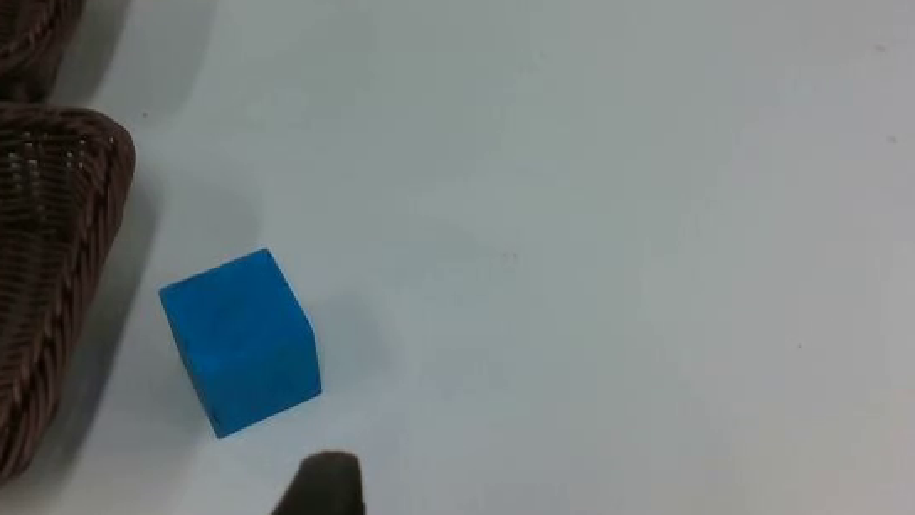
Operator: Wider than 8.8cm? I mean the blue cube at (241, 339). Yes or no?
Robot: No.
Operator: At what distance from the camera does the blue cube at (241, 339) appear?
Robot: Estimated at 41cm.
